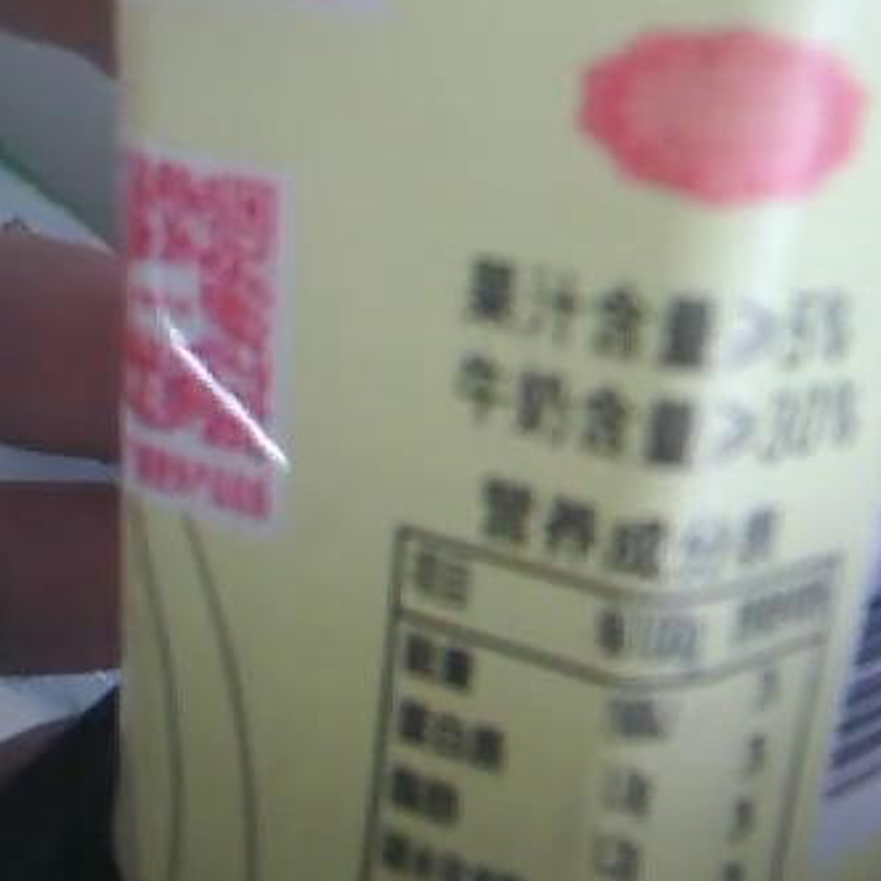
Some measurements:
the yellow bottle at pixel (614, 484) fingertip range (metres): 0.063
